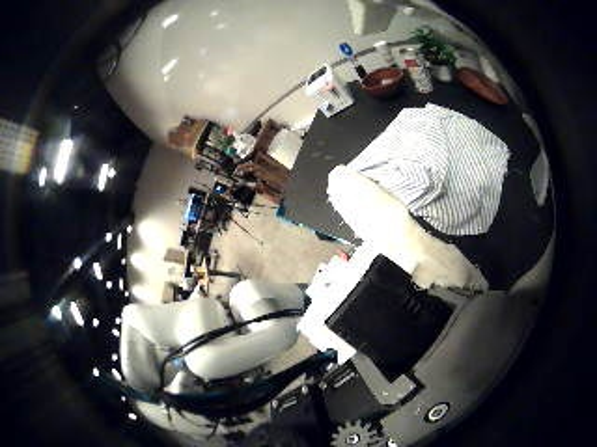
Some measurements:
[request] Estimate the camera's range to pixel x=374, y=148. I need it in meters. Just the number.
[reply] 0.39
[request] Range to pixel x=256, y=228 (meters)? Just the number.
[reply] 2.58
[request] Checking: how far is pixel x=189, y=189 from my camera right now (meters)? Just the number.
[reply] 4.44
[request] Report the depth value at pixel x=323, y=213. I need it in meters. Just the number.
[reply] 0.49
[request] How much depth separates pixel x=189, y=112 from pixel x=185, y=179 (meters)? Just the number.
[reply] 3.31
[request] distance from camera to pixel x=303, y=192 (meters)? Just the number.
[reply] 0.61
